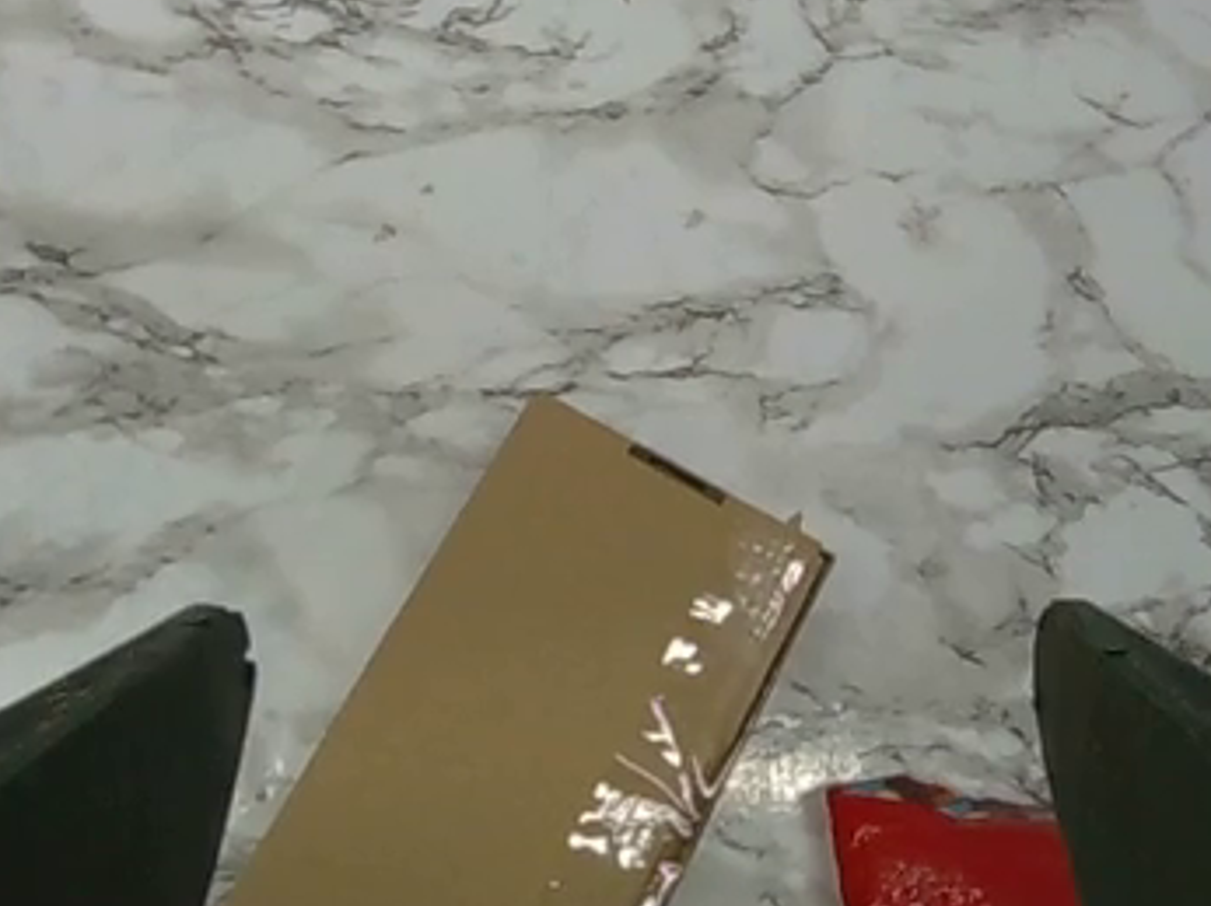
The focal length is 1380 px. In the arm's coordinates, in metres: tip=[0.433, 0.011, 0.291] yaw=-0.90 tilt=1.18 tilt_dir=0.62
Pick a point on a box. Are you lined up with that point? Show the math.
Box: at (516, 781)
Where the gripper would land if it went straight down: (567, 788)
Gap right in the image ~ -0.013 m
Gap up in the image ~ 0.001 m
Image right, in the arm's axes = (cos(yaw), sin(yaw)) = (cos(-0.90), sin(-0.90)) = (0.622, -0.783)
Image up, in the arm's axes = (-sin(yaw), cos(yaw)) = (0.783, 0.622)
Move = gap right * image right + gap up * image up = -0.013 * (0.622, -0.783) + 0.001 * (0.783, 0.622) = (-0.007, 0.011) m
Goal = tip + move = (0.433, 0.011) + (-0.007, 0.011) = (0.426, 0.022) m
Length of the move = sqrt((-0.007)**2 + 0.011**2) = 0.013 m
Lined up (within 0.02 m)? 0.013 < 0.02, so yes
